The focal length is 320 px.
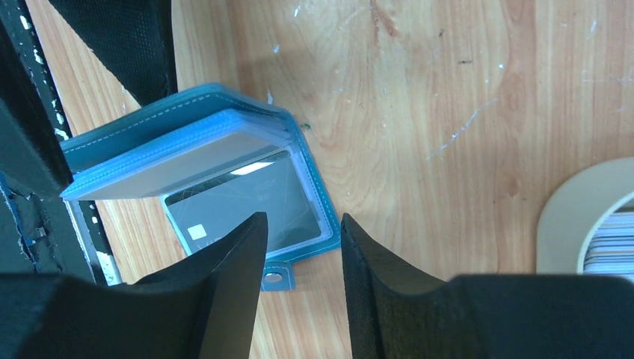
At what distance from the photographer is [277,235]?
19.5 centimetres

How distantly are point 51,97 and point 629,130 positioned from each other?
1.073 ft

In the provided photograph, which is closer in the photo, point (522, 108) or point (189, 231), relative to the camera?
point (522, 108)

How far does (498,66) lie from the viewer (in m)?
0.158

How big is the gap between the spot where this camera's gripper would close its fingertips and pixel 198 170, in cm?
5.5

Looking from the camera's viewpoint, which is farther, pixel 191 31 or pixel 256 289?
pixel 191 31

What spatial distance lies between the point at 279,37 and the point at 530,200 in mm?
160

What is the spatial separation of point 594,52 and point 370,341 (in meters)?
0.173

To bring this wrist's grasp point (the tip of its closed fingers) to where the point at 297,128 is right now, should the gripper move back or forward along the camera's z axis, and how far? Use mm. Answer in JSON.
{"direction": "forward", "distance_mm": 29}

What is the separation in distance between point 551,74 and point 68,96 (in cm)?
27.4

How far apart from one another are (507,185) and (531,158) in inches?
0.71

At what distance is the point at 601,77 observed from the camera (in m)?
0.152

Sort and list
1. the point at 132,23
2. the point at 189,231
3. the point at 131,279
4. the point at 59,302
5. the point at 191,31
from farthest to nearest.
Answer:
1. the point at 131,279
2. the point at 189,231
3. the point at 191,31
4. the point at 132,23
5. the point at 59,302

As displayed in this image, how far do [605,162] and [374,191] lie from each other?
110 millimetres

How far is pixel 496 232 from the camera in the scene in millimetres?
178

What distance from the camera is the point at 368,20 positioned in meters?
0.162

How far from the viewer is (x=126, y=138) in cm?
10.9

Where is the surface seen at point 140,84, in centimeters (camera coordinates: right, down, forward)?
(-6.7, -3.6, 12.3)

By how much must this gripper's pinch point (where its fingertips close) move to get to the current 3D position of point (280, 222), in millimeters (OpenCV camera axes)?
(-14, 7, 43)

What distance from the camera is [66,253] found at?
0.234 metres

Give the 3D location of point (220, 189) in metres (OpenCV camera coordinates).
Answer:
(-0.056, 0.007, 0.192)

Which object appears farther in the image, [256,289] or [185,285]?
[256,289]

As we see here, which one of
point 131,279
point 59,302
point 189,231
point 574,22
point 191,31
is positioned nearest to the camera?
point 59,302

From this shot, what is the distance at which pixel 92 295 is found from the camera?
3.8 centimetres

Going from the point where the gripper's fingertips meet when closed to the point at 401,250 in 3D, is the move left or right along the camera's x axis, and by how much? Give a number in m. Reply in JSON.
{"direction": "right", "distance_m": 0.058}

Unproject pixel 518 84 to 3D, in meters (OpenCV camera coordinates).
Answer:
(0.101, -0.046, 0.158)

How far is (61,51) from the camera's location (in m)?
0.194
